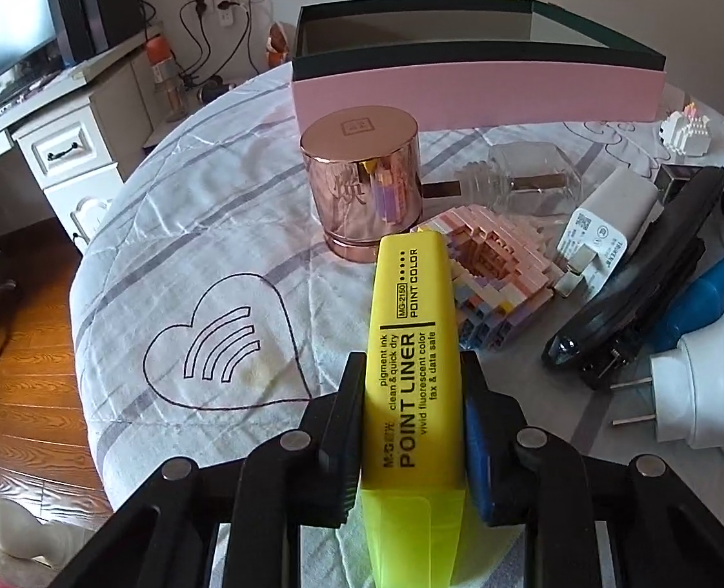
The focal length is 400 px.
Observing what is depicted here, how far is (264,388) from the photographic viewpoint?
0.128 metres

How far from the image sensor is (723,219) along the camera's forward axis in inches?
5.82

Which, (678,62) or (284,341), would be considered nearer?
(284,341)

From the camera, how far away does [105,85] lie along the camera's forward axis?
28.94 inches

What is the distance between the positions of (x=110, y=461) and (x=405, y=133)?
0.166 m

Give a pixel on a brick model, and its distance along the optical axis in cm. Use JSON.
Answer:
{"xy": [495, 281], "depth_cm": 12.3}

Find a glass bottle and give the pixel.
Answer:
(520, 178)

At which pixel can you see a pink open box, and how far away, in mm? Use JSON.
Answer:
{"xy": [475, 85], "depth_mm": 215}

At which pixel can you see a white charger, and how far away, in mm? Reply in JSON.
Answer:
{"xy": [604, 223], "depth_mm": 114}

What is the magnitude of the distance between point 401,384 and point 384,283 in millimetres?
32

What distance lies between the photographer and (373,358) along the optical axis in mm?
100

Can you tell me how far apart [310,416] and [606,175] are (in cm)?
20.6

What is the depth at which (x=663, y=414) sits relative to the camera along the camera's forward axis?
8.9 cm

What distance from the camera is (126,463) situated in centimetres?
11.5

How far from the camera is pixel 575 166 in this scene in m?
0.199

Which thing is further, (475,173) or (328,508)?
(475,173)

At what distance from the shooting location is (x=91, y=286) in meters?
0.172

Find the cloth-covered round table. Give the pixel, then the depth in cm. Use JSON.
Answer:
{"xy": [211, 223], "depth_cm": 19.0}

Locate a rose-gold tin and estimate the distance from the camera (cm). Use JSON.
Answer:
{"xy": [363, 178], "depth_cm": 13.9}

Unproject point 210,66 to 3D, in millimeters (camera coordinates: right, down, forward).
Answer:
(-546, -762, 1137)

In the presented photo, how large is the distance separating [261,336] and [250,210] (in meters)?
0.080

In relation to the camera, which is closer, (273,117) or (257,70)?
(273,117)

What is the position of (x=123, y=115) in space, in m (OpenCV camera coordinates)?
(-0.655, -0.453, 0.846)
